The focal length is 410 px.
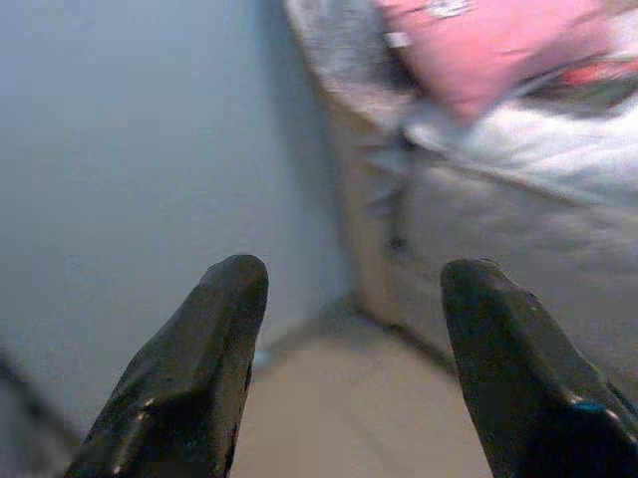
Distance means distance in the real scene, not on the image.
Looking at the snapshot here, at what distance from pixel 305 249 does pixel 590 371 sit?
917 mm

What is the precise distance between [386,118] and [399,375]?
57.1 cm

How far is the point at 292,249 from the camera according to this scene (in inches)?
37.38

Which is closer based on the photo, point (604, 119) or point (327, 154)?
point (604, 119)

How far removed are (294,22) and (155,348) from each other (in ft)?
2.310

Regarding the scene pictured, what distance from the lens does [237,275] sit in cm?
8.6

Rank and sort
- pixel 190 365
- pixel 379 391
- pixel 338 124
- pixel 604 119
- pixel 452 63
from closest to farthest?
pixel 190 365
pixel 604 119
pixel 452 63
pixel 338 124
pixel 379 391

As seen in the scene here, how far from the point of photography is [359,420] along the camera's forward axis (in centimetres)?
86.2

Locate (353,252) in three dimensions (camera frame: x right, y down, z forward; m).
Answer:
(0.072, 0.032, 0.966)

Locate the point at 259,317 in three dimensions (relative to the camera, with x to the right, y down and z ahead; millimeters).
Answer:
(-15, 19, 99)

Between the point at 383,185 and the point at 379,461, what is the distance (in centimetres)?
54.4

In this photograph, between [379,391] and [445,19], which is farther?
[379,391]

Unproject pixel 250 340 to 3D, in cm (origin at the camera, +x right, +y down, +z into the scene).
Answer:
(-1.6, 2.2, 8.9)

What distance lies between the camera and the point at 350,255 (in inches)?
38.90

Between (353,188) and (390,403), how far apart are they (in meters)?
0.469

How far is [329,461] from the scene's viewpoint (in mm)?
812

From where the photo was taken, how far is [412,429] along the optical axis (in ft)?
2.715

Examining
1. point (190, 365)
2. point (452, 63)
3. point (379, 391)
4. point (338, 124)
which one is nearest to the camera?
point (190, 365)

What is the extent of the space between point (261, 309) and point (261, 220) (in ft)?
2.587

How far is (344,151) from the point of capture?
805mm

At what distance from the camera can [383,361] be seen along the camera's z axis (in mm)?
966

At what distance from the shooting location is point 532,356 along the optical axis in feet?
0.206

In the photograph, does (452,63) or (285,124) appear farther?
(285,124)
